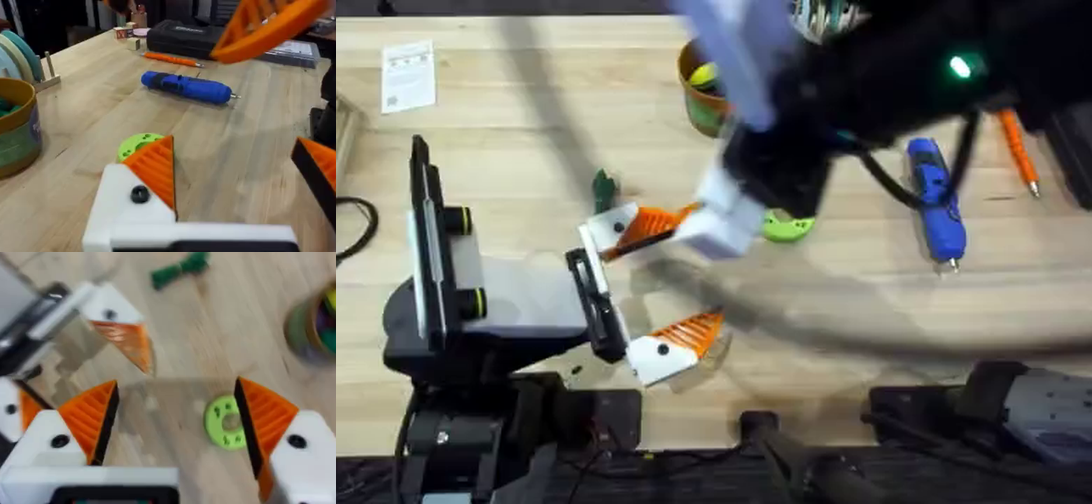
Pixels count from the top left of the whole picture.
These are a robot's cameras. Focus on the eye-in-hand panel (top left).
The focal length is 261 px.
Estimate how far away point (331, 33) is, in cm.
118.8
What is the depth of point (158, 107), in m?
0.55
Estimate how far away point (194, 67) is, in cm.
73.8
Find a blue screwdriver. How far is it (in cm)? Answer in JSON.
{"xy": [186, 85], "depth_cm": 56.2}
